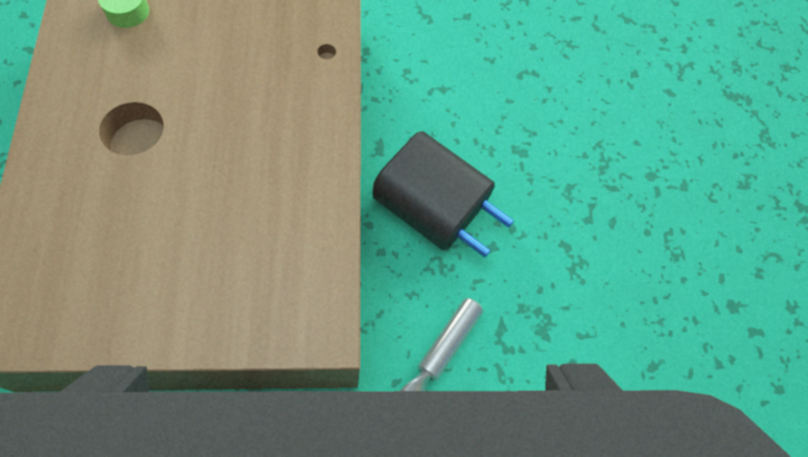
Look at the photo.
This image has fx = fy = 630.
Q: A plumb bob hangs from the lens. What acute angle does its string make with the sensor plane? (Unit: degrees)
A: 67°
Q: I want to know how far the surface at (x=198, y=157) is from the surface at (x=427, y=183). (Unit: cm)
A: 10 centimeters
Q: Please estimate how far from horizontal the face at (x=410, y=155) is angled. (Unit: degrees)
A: 0°
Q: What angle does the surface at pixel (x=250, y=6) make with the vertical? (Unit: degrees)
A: 90°
